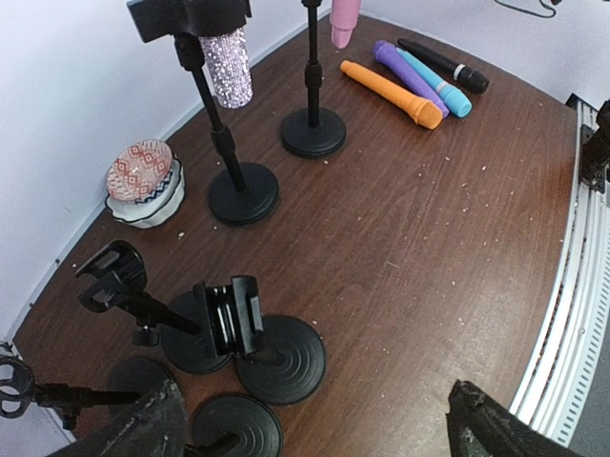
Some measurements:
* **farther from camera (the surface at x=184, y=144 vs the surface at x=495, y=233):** surface at x=184, y=144
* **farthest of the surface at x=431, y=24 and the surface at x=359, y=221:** surface at x=431, y=24
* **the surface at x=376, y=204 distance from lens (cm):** 46.7
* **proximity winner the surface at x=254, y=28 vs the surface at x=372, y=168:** surface at x=372, y=168
